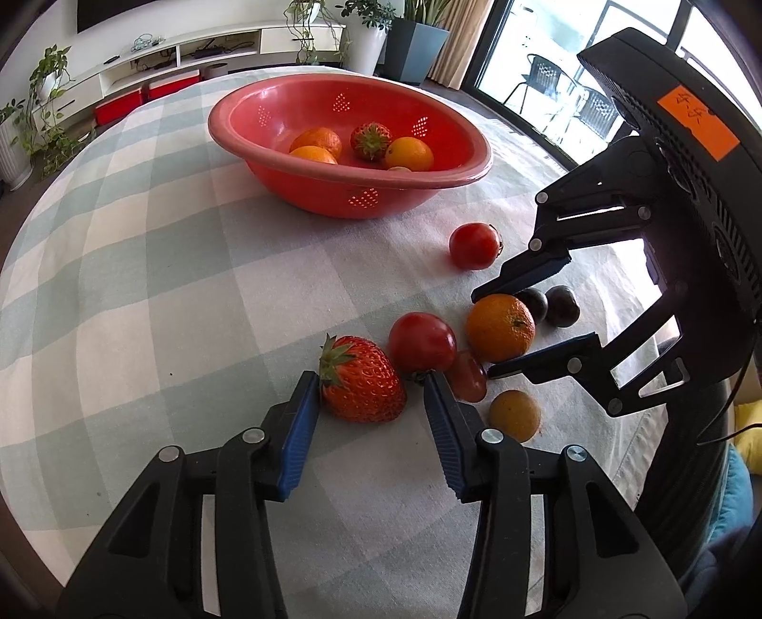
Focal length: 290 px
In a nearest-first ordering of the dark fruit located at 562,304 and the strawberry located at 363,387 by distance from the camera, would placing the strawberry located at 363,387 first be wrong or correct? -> Correct
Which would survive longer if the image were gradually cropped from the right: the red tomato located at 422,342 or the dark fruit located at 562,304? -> The red tomato
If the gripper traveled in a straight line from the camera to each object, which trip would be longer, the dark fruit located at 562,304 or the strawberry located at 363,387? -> The dark fruit
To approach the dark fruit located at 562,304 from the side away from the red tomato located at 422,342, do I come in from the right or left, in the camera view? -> Right
